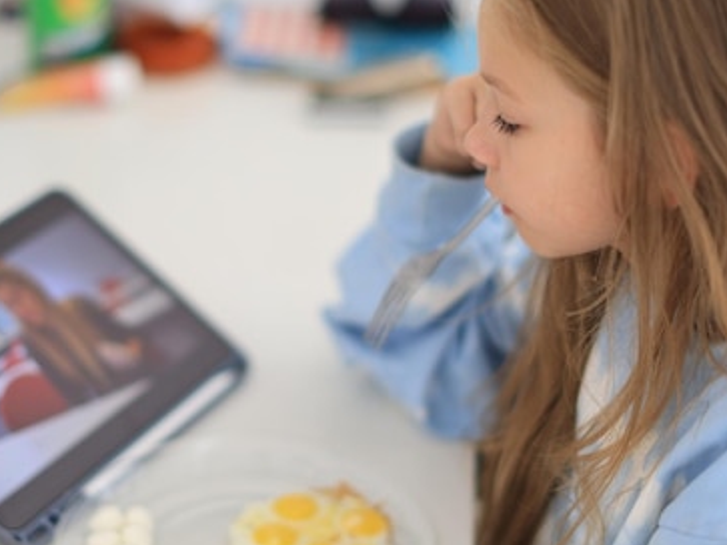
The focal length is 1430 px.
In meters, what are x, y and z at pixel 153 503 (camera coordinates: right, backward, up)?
(-0.14, -0.94, -0.15)

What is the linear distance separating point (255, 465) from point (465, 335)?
0.64 ft

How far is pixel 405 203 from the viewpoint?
41.2 inches

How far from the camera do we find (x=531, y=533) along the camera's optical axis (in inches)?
39.4

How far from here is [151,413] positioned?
39.2 inches

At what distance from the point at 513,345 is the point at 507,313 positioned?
0.02 metres

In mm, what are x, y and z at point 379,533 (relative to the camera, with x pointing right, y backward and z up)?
(10, -915, -166)

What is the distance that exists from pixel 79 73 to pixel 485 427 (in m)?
0.65

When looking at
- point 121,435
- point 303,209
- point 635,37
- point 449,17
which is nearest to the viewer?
point 635,37

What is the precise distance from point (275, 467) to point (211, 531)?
73 millimetres

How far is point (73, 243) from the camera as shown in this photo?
41.7 inches

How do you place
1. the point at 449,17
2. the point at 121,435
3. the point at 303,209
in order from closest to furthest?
the point at 121,435, the point at 303,209, the point at 449,17

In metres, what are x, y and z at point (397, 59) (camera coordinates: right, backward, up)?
(0.04, -1.51, 0.23)

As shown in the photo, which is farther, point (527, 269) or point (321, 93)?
point (321, 93)

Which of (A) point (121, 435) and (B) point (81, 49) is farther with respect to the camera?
(B) point (81, 49)

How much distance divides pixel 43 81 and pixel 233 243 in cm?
36

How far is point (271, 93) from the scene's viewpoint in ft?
4.86

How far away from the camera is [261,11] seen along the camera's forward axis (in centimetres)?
158

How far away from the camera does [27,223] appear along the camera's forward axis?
41.2 inches

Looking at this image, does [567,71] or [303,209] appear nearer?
[567,71]

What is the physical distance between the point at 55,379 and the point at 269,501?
18 cm

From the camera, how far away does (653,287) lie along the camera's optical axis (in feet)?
2.64

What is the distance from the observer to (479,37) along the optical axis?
82cm
